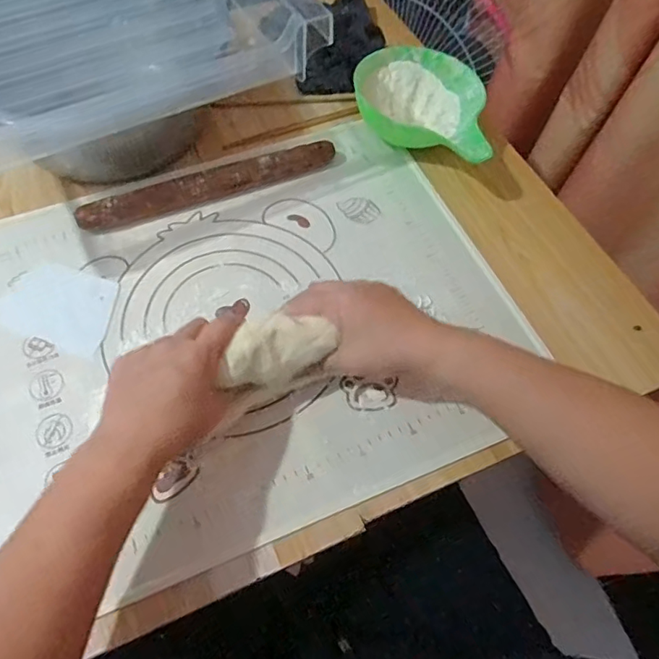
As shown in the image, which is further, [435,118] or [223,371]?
[435,118]

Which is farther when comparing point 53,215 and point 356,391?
point 53,215

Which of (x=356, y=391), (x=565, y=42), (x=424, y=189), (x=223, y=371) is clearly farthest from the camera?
(x=565, y=42)

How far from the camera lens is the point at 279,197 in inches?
22.02

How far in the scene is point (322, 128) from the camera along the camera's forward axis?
0.611 meters

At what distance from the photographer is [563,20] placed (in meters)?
0.649

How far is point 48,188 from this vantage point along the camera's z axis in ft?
1.802

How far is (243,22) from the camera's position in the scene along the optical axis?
19.82 inches

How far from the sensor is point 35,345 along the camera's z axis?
460mm

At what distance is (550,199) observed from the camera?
0.579 meters

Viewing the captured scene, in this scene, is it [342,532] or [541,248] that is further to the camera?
[541,248]

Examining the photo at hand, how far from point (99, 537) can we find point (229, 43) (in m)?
0.457

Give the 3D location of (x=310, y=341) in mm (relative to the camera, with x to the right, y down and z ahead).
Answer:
(-15, 9, 400)

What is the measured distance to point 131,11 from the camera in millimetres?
526

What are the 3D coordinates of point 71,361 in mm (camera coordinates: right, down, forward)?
(-236, 29, 456)

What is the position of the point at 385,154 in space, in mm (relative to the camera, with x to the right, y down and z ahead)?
(64, -206, 598)

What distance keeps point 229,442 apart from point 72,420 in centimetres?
13.9

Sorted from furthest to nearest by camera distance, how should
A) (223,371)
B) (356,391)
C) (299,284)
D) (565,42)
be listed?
(565,42), (299,284), (356,391), (223,371)

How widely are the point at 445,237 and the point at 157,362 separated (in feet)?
1.081

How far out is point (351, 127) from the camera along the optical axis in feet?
1.999

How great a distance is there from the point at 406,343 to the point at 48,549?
261mm

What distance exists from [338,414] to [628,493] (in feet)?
0.700

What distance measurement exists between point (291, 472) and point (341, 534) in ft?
0.200
